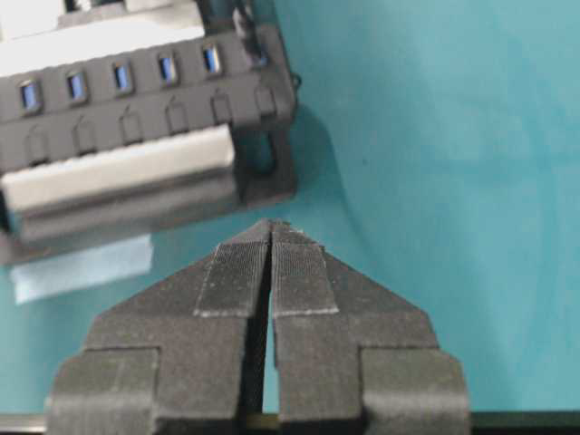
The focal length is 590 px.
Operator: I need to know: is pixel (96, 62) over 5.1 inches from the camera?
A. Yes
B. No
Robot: A
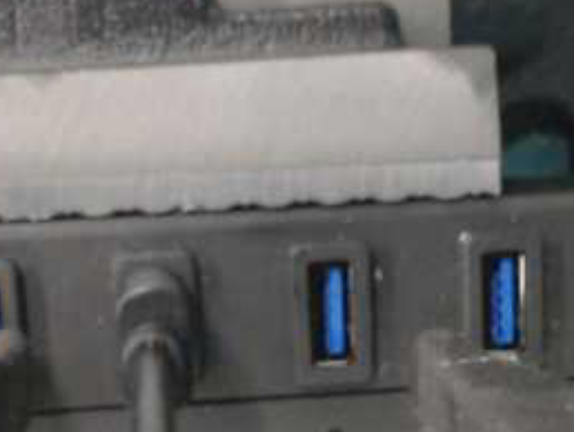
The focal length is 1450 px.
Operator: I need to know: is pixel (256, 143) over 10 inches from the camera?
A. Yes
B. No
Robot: B
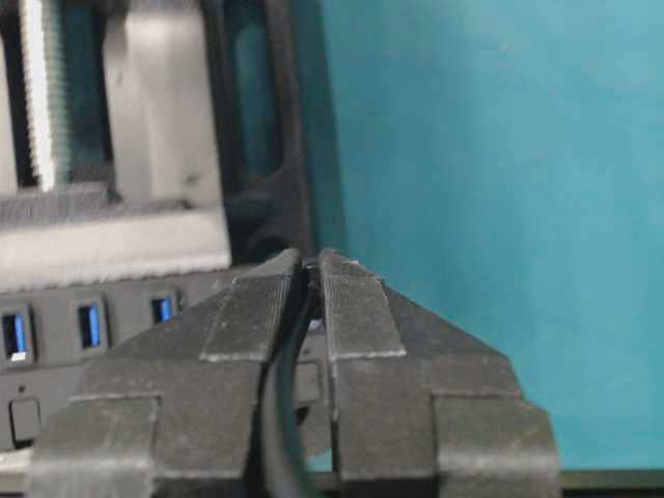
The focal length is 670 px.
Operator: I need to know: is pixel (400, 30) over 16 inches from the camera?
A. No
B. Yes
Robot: A
